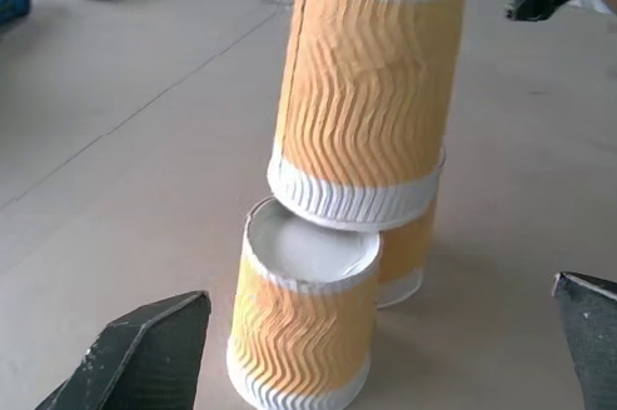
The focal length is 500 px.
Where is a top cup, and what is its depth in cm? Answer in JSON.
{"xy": [374, 40], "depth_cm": 14.8}
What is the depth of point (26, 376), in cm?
22.3
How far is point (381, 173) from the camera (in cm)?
17.6
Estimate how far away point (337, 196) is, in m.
0.18
